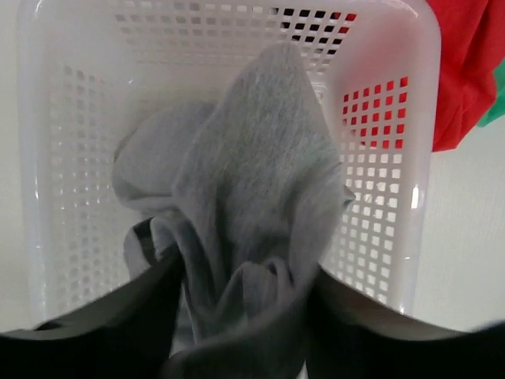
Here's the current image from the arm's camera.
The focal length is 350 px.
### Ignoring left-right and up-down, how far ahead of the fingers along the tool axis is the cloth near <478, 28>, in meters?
Ignoring sideways offset, the cloth near <478, 28> is ahead of the fingertips along the gripper's axis by 0.189 m.

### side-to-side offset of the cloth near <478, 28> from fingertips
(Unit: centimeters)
I need to move sideways to line up with the cloth near <478, 28>, and the move is 17.9 cm to the right.

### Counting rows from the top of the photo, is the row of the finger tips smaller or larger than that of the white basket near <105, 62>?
The row number is larger for the finger tips.

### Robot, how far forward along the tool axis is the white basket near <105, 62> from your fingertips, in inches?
Along the tool axis, the white basket near <105, 62> sits beyond the tool tip by 7.2 in.

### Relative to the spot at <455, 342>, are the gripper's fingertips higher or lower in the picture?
In the picture, the gripper's fingertips appear higher than the spot at <455, 342>.

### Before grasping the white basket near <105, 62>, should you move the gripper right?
no

